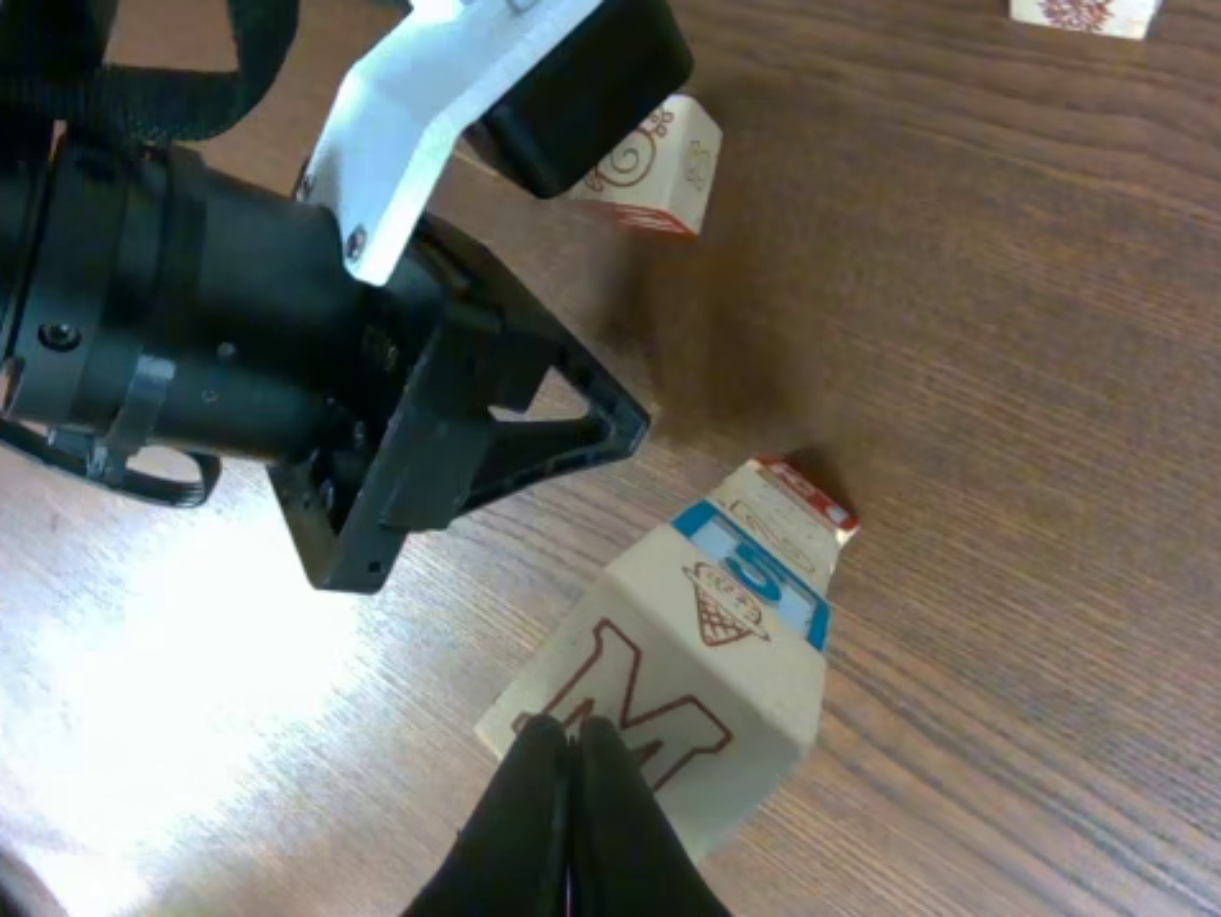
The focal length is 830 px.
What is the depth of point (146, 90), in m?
0.135
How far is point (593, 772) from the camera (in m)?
0.077
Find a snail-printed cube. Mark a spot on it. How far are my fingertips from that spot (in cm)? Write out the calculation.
Where the fingertips would meet: at (565, 759), depth ≈ 9.5 cm
Snail-printed cube: at (680, 657), depth ≈ 10.0 cm
Forward = object depth − fingertip depth = 10.0 − 9.5 = 0.5 cm
Right of the fingertips ≈ 1.4 cm
Down from the fingertips ≈ -1.0 cm
Total distance = √(forward² + right² + down²) = √(0.5² + 1.4² + (-1.0)²) = 1.8 cm
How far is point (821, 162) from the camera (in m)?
0.232
